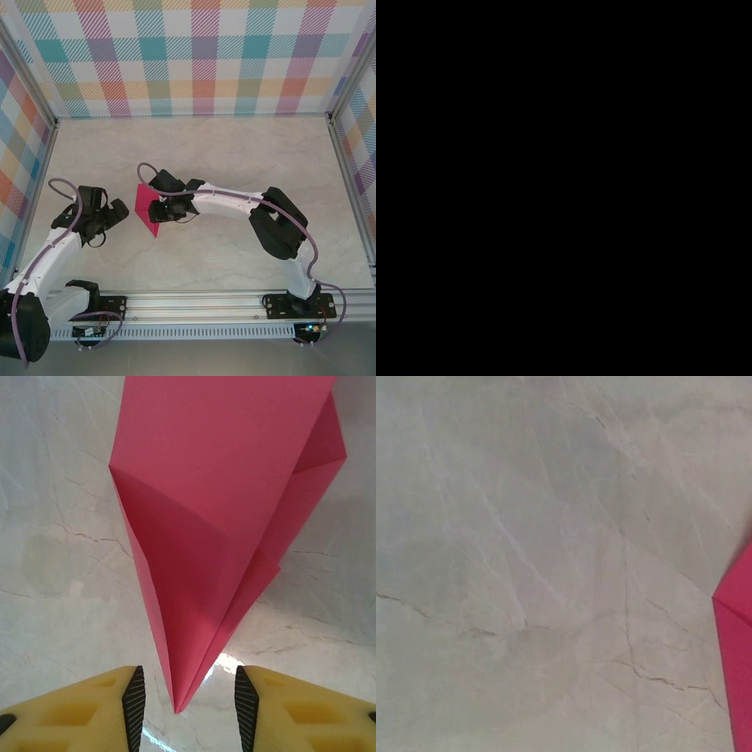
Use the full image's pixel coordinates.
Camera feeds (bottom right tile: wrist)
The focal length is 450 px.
> Depth to the spot at (416, 613), please.
~14.9 cm
> Please tell me the depth of the spot at (559, 570) as seen from the camera.
~16.4 cm
> Is the spot at (512, 455) less than 7 cm from the camera? Answer yes or no.
no
> Relative to the spot at (395, 488), how far back does the spot at (683, 389) sit?
~3.3 cm
